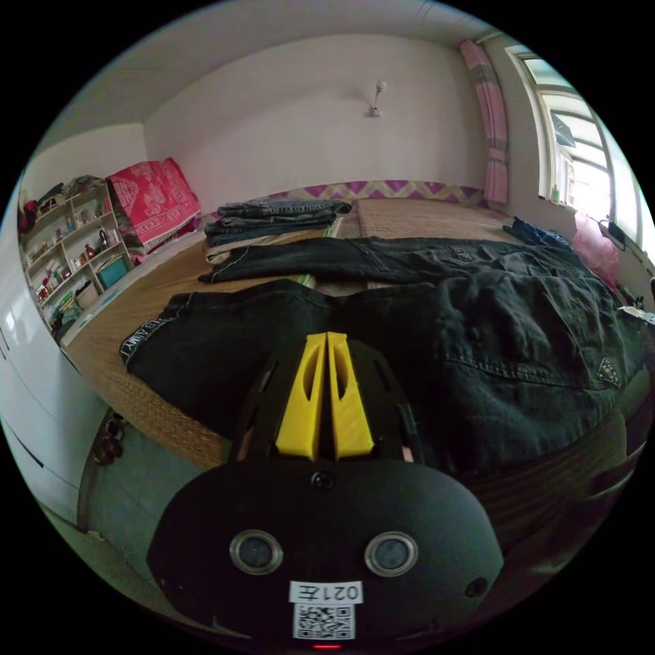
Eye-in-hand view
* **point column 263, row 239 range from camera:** 48.2 cm.
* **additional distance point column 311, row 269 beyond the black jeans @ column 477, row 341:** 14.4 cm.
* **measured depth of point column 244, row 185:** 166.7 cm.
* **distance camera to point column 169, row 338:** 20.1 cm.
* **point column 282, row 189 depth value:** 171.8 cm.
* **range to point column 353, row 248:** 38.2 cm.
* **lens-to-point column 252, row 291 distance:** 24.6 cm.
